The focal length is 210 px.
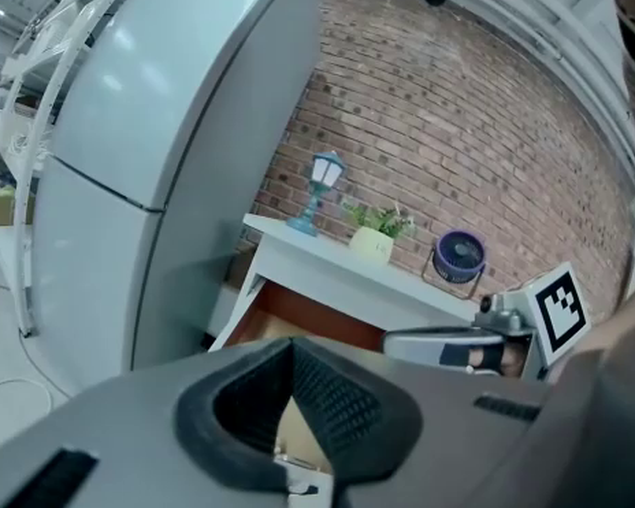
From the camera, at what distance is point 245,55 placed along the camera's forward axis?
30.3cm

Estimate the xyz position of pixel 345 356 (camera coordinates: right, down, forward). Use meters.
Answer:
(0.013, 0.044, 0.086)

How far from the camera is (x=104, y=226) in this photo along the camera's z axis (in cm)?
26.4

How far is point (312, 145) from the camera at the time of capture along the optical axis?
82.1 centimetres

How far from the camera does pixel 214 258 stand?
647 millimetres

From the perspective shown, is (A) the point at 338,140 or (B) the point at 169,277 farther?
(A) the point at 338,140

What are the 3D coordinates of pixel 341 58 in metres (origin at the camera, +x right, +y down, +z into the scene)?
(0.146, -0.930, 0.758)

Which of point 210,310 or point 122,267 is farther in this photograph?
point 210,310

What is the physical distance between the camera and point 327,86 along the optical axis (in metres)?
0.781

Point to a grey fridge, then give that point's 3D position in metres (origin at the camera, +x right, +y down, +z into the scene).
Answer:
[166, 151], at (-0.236, -0.162, 0.252)

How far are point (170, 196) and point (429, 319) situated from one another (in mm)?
515

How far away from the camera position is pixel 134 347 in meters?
0.352

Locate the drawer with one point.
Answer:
(300, 315)

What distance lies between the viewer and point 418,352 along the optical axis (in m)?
0.166

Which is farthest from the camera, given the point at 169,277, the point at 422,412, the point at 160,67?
the point at 169,277

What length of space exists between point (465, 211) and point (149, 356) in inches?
51.13

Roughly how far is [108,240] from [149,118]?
236mm

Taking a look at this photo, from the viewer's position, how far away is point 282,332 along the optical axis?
0.435 metres

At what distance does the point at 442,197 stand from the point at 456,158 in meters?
0.206
